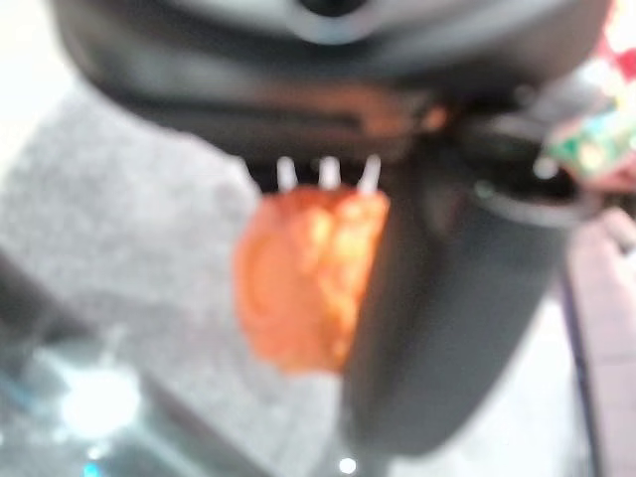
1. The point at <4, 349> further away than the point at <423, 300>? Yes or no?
Yes.
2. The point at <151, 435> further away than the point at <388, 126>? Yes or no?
Yes.
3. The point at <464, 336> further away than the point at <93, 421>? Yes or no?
No.
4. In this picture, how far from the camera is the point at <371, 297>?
9.5 cm.
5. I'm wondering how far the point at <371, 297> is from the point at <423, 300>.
2.5 cm.
